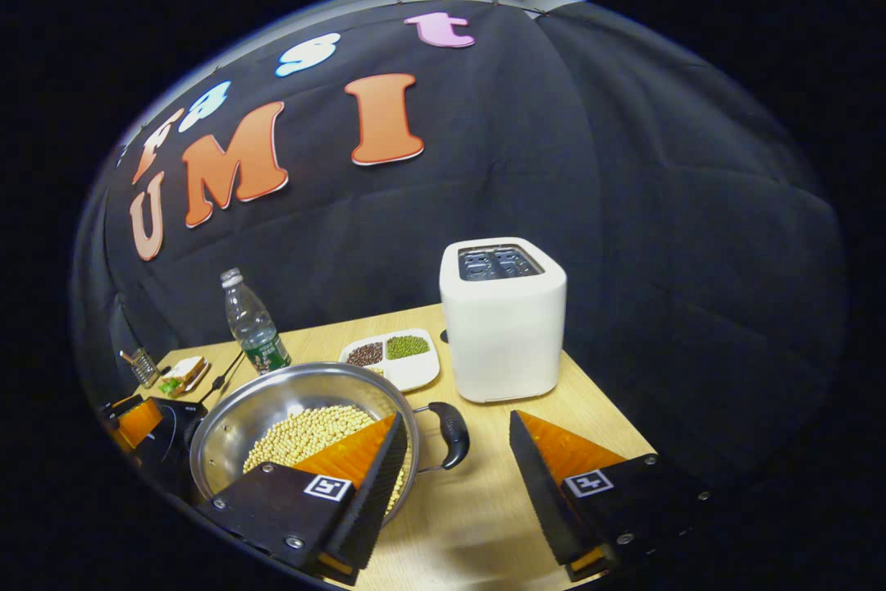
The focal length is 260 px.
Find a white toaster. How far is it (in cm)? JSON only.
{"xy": [501, 276], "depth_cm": 25.3}
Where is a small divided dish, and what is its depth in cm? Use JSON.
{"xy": [409, 372], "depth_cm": 35.4}
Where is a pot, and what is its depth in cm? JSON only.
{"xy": [304, 387], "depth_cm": 28.9}
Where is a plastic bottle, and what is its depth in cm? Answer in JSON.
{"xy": [253, 329], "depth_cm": 27.2}
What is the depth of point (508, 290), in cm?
22.7
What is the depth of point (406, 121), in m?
0.48
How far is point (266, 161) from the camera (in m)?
0.43
